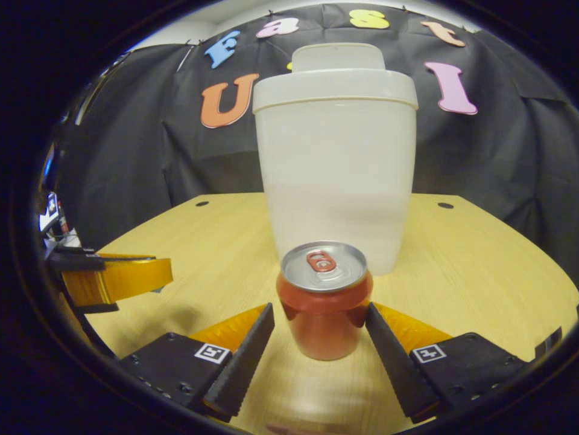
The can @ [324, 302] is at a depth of 9.6 centimeters.
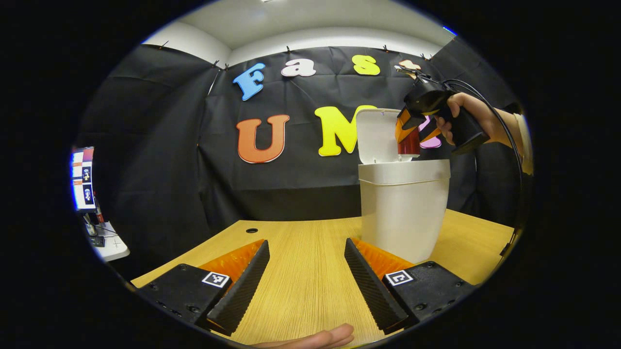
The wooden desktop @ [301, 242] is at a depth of 46.7 centimeters.
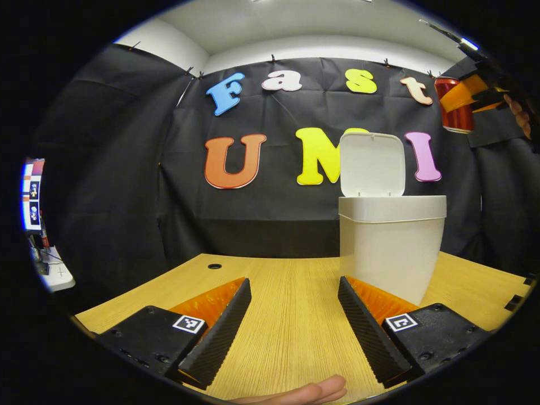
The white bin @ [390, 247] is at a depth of 22.6 centimeters.
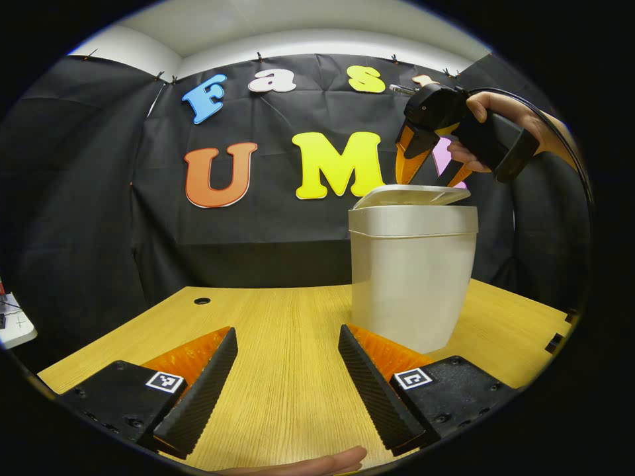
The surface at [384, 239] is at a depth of 25.6 centimeters.
